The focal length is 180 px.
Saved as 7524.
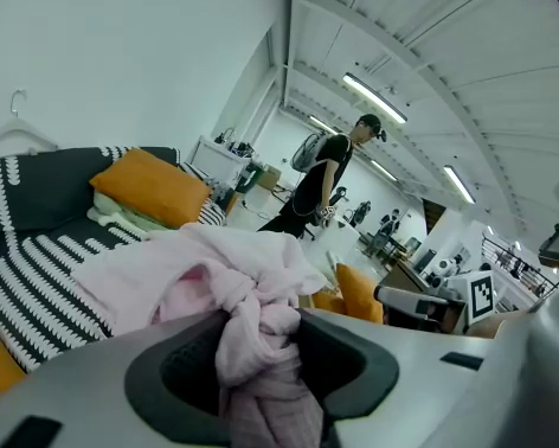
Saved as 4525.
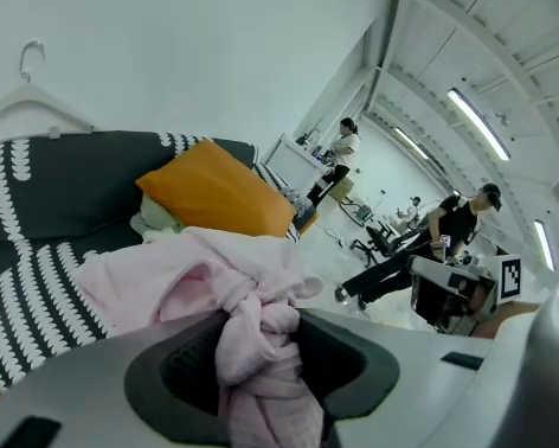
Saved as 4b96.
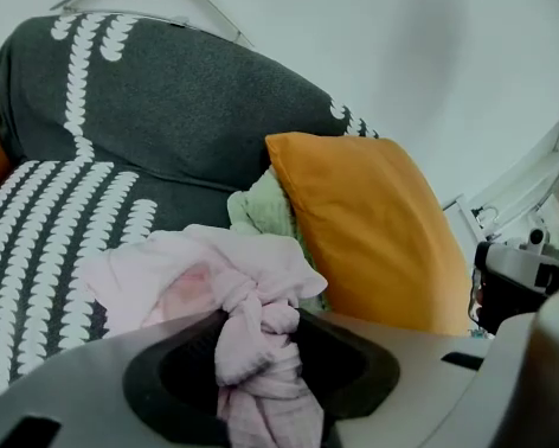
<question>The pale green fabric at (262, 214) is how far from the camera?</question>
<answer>34 cm</answer>
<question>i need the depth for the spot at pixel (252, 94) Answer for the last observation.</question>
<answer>29 cm</answer>
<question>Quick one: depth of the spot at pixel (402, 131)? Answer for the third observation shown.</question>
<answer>49 cm</answer>
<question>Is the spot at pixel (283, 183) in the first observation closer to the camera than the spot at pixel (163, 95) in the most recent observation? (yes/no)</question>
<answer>no</answer>
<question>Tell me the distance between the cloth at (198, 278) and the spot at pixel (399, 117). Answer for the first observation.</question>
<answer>344 cm</answer>
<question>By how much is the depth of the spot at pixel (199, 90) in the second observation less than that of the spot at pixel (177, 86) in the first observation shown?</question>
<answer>33 cm</answer>
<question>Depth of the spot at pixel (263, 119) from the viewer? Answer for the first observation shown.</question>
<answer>405 cm</answer>
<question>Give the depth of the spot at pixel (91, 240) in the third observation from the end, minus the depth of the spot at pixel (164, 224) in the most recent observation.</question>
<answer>20 cm</answer>
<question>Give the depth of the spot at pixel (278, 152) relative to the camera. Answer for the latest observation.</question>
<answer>30 cm</answer>
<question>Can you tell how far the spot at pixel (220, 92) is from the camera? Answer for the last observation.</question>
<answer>27 cm</answer>
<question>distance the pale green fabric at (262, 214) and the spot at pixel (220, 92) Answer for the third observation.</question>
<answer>24 cm</answer>
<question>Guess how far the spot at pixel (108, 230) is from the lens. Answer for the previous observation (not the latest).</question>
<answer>43 cm</answer>
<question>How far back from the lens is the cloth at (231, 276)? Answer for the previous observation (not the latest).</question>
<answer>11 cm</answer>
